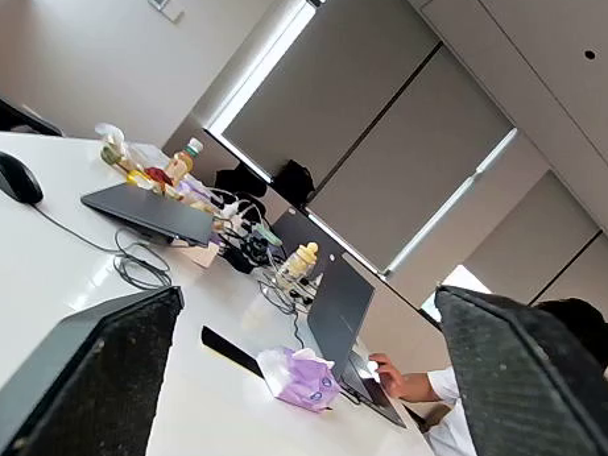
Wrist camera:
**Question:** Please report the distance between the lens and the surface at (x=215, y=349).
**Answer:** 23.3 inches

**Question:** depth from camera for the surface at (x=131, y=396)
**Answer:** 2.8 inches

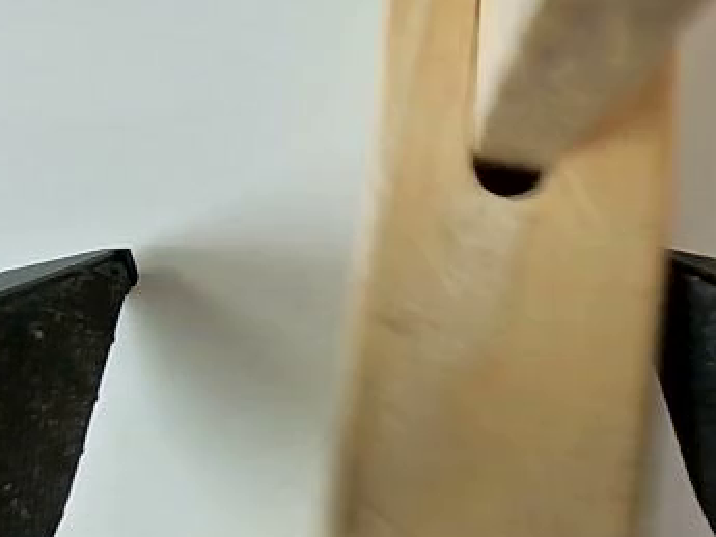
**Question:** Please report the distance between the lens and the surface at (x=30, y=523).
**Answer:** 3.0 inches

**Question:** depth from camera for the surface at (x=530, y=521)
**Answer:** 2.9 inches

